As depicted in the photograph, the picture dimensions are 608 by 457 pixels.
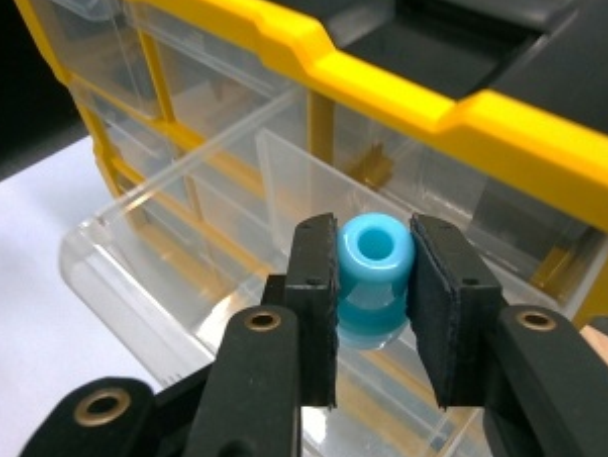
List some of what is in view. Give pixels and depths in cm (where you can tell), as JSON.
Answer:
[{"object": "pulled-out clear drawer", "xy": [211, 276]}, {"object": "small blue spool", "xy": [372, 276], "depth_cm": 9.1}]

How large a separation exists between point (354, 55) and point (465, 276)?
0.11 m

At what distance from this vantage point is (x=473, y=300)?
7.2 centimetres

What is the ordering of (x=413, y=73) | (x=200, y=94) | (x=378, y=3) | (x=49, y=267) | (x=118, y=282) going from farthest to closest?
1. (x=49, y=267)
2. (x=200, y=94)
3. (x=378, y=3)
4. (x=413, y=73)
5. (x=118, y=282)

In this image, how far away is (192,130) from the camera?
0.28 m

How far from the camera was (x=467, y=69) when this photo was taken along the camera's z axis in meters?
0.15

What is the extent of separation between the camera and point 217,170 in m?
0.16

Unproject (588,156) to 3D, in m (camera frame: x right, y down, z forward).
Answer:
(0.075, -0.019, 0.110)

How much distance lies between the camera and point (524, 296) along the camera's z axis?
0.10 metres

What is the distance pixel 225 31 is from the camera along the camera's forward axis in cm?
18.3

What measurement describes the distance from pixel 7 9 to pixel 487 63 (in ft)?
4.92

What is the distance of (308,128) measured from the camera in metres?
0.19

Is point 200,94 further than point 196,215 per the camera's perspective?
Yes

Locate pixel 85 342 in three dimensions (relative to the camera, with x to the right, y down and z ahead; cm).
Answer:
(-20.3, 10.7, 42.5)

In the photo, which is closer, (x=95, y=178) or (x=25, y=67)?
(x=95, y=178)

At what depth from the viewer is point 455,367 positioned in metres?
0.08

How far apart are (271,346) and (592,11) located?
0.19 metres

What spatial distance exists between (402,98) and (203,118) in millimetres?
147
